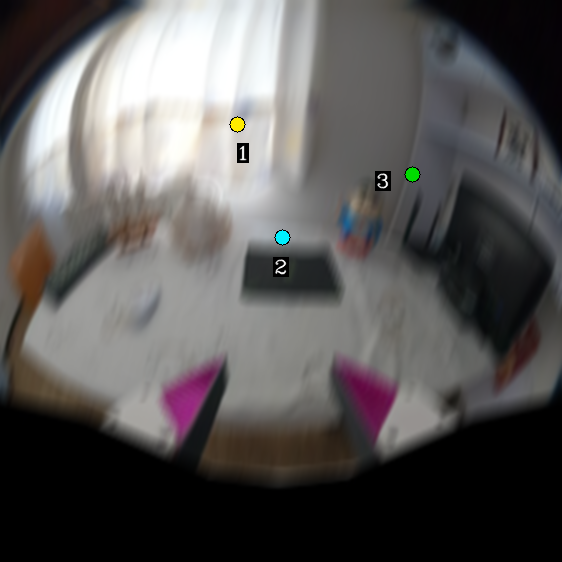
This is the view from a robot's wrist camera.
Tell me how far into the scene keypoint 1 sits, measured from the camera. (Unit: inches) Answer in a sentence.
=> I'd say 23.4 inches.
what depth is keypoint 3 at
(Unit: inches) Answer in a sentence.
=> The camera is 31.0 inches from keypoint 3.
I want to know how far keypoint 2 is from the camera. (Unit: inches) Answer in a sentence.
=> It's 28.2 inches away.
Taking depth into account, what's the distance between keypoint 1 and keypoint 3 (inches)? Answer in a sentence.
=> It comes to 30.7 inches.
